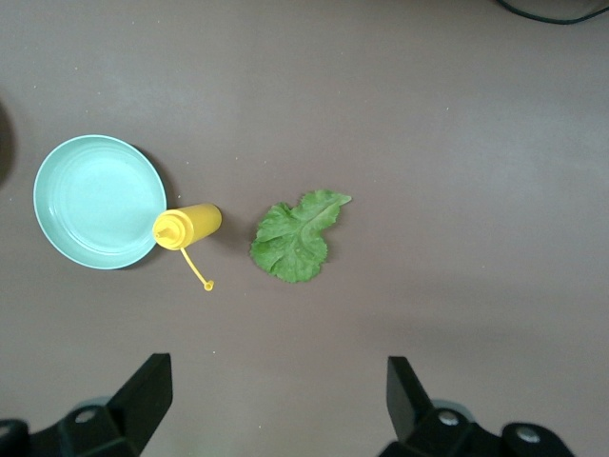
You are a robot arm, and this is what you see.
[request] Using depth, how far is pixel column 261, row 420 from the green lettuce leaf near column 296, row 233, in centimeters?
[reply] Around 32.6 centimeters, point to point.
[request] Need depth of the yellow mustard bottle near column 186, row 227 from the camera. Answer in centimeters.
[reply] Roughly 42.3 centimeters from the viewpoint.
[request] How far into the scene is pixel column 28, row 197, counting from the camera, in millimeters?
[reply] Depth: 567 millimeters.
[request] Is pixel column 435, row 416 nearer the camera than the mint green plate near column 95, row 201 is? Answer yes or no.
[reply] Yes.
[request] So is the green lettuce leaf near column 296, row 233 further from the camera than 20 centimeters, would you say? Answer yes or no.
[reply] Yes.
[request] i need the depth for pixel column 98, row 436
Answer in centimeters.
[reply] Its depth is about 9.7 centimeters.
